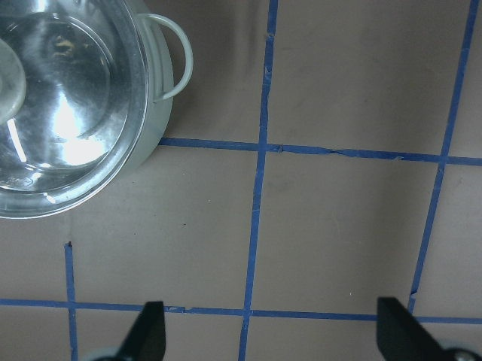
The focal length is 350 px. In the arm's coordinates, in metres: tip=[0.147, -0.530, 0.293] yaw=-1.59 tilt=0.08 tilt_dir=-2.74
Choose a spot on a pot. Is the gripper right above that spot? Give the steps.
Pot: at (87, 89)
Spot straight below the gripper: (244, 183)
Error right in the image: about -0.164 m
Error up in the image: about 0.118 m
Image right, in the arm's axes = (cos(yaw), sin(yaw)) = (cos(-1.59), sin(-1.59)) = (-0.019, -1.000)
Image up, in the arm's axes = (-sin(yaw), cos(yaw)) = (1.000, -0.019)
Move = error right * image right + error up * image up = -0.164 * (-0.019, -1.000) + 0.118 * (1.000, -0.019) = (0.121, 0.162) m
Goal = tip + move = (0.147, -0.530) + (0.121, 0.162) = (0.268, -0.368) m
Distance to move = sqrt(0.121^2 + 0.162^2) = 0.202 m
Lined up (within 0.02 m)? 0.202 >= 0.02, so no
